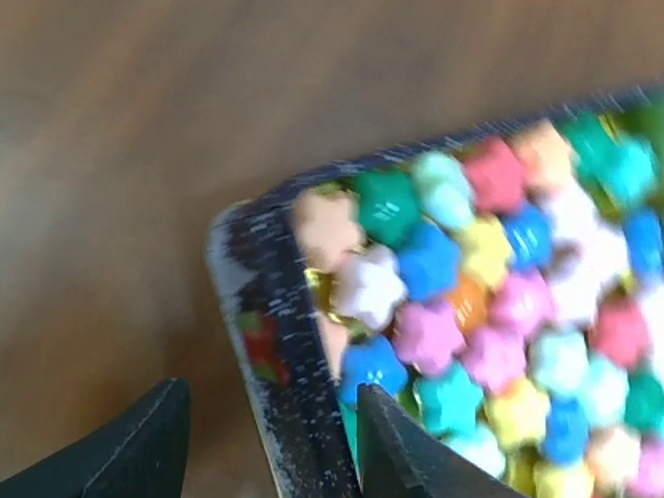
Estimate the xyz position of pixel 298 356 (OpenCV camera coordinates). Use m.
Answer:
(-0.008, 0.024, 0.141)

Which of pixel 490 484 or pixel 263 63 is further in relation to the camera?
pixel 263 63

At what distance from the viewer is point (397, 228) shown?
187 millimetres

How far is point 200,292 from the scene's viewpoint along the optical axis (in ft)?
0.579

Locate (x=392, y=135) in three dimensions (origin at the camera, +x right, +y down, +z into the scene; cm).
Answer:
(2.0, -3.7, 20.9)

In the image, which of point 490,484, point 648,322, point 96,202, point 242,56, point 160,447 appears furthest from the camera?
point 648,322

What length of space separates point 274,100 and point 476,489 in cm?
13.7

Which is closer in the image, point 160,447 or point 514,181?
point 160,447

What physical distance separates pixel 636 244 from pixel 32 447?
0.698 ft

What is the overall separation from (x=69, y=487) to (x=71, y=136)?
0.356 feet

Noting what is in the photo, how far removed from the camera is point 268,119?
0.621 ft

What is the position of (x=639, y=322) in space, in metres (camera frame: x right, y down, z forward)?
(0.113, 0.027, 0.231)

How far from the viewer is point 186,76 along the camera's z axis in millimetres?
179

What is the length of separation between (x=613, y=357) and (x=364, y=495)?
0.141 meters

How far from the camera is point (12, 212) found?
155 millimetres

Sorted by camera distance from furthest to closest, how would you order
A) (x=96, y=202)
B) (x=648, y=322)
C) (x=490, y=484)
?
(x=648, y=322) → (x=96, y=202) → (x=490, y=484)

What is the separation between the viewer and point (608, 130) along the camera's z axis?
231mm

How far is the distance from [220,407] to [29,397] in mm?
51

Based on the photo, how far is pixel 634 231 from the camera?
235 mm

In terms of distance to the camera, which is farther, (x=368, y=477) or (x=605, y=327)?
(x=605, y=327)

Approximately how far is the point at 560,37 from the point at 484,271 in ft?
0.352

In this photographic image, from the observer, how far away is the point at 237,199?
0.601ft

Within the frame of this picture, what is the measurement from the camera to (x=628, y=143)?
0.765ft
